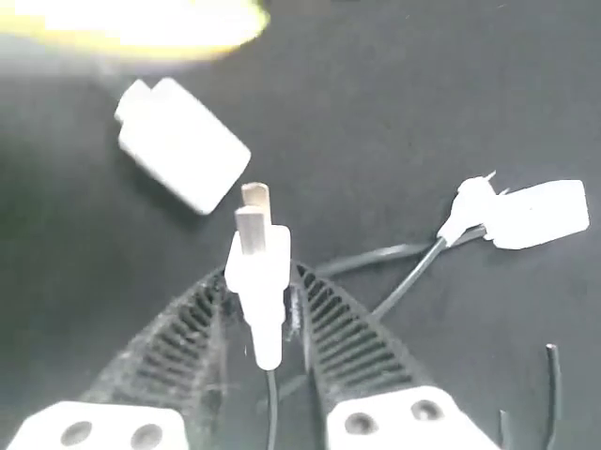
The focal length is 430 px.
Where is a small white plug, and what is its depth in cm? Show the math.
Position in the image: (476, 196)
Opposite edges: (455, 241), (485, 176)
Size in pixels = sqrt((485 - 455)^2 + (241 - 176)^2) = 72 px
Physical size ≈ 4.1 cm
Depth = focal length * physical size / size in pixels = 430 * 4.1 / 72 = 24.5 cm
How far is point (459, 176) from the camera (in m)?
0.24
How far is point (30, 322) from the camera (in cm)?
18.0
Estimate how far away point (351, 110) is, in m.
0.22
